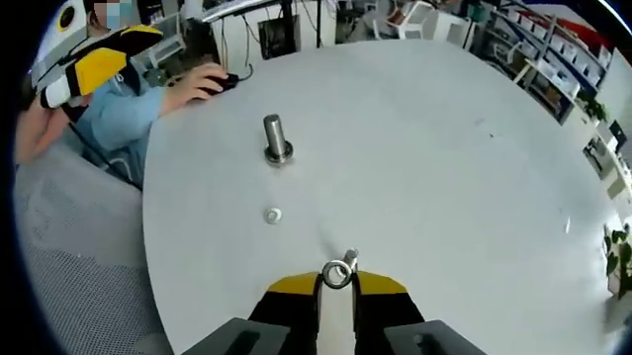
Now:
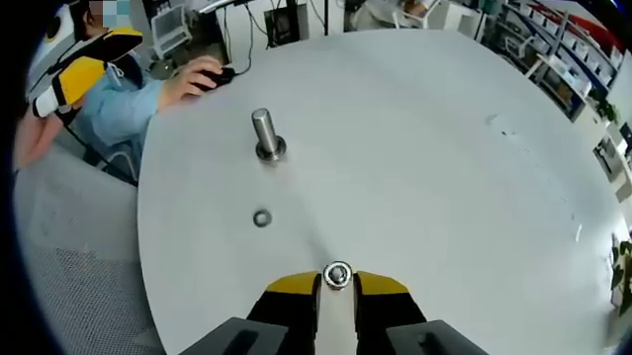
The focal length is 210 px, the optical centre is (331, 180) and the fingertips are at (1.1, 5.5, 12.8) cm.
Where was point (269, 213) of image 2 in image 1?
[279, 212]
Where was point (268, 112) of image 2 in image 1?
[278, 117]
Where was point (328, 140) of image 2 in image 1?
[332, 145]
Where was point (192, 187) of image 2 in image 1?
[200, 188]
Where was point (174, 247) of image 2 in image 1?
[182, 247]
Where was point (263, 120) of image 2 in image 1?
[274, 124]
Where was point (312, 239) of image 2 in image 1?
[320, 236]
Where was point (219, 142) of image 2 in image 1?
[227, 146]
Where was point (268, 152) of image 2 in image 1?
[276, 155]
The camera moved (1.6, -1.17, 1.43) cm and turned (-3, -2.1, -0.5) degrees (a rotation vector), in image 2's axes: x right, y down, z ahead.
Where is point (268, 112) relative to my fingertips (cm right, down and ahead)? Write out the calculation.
Match in image 1: (278, 117)
Lens distortion: too large to triangulate
Estimated depth ≈ 19.4 cm
Right of the camera ≈ -6.2 cm
Down from the camera ≈ -6.8 cm
From the fingertips = (right, down, depth) − fingertips = (-6.2, -6.8, 19.4) − (1.1, 5.5, 12.8) = (-7.3, -12.3, 6.6) cm
Would the fingertips close on that exact spot? no
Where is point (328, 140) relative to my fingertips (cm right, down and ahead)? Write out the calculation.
Match in image 1: (332, 145)
Lens distortion: small
With the camera's turn undone = (332, 145) rotated by (3, 2.1, 0.5) degrees = (340, 134)
Shift in x = 340 − 328 = 12 px
Pixels from centre = 340 − 331 = 9 px
Depth = (focal length × move right − pixels from centre × move ahead) ÷ shift = (210 × 1.6 − 9 × 1.43) ÷ 12 = (336 − 12.87) ÷ 12 = 323.13 ÷ 12 = 26.9 cm
Right of the camera = (x − centre x) × depth ÷ focal length = (328 − 331) × 26.9 ÷ 210 = -0.4 cm
Down from the camera = (y − centre y) × depth ÷ focal length = (140 − 180) × 26.9 ÷ 210 = -5.1 cm
From the fingertips = (right, down, depth) − fingertips = (-0.4, -5.1, 26.9) − (1.1, 5.5, 12.8) = (-1.5, -10.6, 14.1) cm
Would the fingertips close on that exact spot? no
